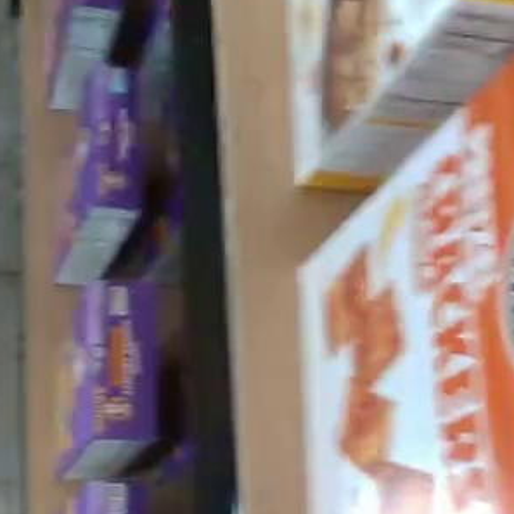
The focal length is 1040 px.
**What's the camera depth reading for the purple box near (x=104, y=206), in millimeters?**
Around 890 millimetres

